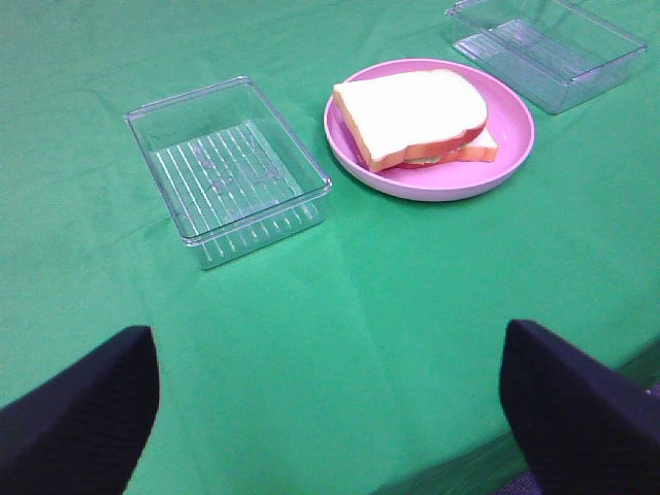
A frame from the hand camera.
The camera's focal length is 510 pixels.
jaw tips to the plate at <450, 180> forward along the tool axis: 37.7 cm
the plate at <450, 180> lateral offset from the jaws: right by 12.5 cm
